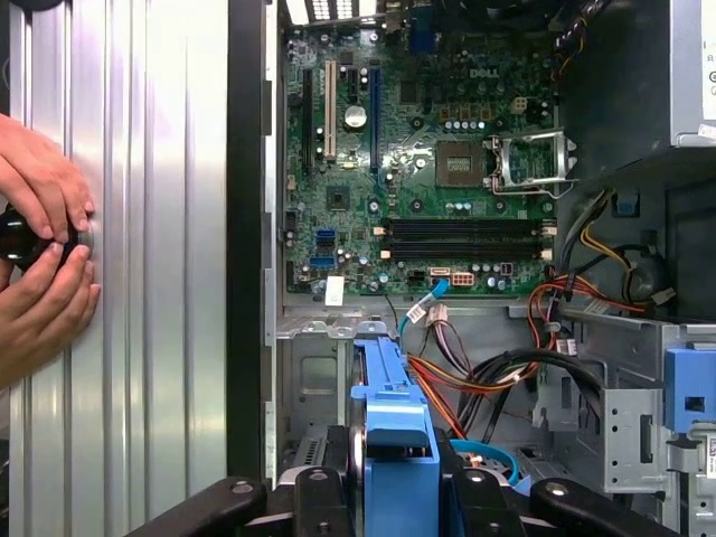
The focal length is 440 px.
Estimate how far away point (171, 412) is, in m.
0.42
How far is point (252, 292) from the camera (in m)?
0.25
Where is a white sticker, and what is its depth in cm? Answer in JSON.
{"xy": [333, 284], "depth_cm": 34.6}
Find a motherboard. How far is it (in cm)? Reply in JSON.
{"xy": [401, 116], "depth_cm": 40.1}
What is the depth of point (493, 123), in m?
0.40
